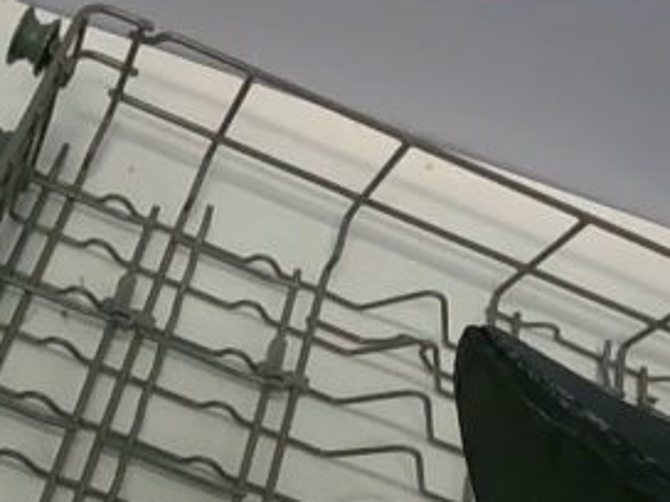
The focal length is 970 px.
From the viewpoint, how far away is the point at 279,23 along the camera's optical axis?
541mm

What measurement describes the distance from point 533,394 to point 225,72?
479mm

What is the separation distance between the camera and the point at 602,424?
0.105m

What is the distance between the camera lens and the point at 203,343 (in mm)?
485

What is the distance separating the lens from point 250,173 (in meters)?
0.547

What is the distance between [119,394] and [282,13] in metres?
0.229

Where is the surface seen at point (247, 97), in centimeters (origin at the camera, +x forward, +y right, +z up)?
(57.1, -5.3, 9.2)

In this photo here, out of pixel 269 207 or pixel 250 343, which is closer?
pixel 250 343

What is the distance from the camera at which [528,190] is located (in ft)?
1.893

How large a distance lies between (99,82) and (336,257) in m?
0.166

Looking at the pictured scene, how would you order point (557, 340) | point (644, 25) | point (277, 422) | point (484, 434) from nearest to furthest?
1. point (484, 434)
2. point (277, 422)
3. point (644, 25)
4. point (557, 340)

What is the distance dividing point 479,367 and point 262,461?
34.2cm

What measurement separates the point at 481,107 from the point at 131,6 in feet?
0.701

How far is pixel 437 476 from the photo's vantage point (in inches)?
19.80

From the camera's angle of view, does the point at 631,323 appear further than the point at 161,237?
Yes

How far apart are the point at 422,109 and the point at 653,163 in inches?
5.79

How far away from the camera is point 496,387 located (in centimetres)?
13.4

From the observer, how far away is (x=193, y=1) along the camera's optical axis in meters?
0.532

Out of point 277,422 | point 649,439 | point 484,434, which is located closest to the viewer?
point 649,439

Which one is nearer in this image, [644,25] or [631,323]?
[644,25]

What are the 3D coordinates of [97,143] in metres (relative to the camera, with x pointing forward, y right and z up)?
(0.511, -0.129, 0.058)

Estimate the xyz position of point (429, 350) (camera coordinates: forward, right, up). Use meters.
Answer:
(0.538, 0.050, -0.054)

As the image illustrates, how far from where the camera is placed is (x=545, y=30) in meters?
0.530
